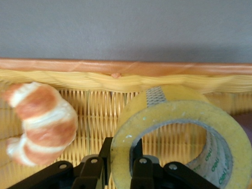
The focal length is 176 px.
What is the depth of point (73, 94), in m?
0.218
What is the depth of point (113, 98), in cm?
21.9
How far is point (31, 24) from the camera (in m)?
0.207
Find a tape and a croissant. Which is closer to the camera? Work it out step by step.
Tape: pixel (182, 127), depth ≈ 22.4 cm
Croissant: pixel (41, 122), depth ≈ 17.6 cm
Depths: 17.6 < 22.4
Closer to the camera: croissant
